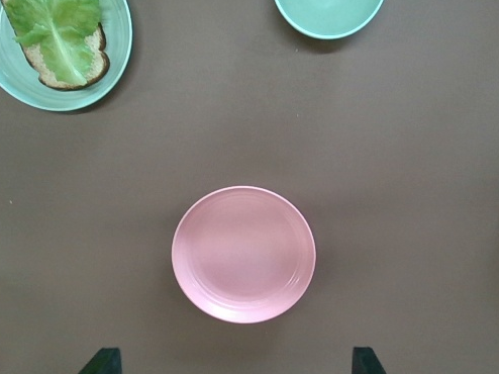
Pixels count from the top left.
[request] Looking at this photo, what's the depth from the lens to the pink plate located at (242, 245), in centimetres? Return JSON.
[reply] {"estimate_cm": 55.7}
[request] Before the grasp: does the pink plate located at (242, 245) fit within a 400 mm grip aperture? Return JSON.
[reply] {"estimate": true}
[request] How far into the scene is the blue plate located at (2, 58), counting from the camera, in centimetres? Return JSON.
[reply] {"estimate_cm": 49.6}
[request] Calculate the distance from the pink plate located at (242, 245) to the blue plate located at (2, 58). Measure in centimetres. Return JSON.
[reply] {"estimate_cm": 39.5}
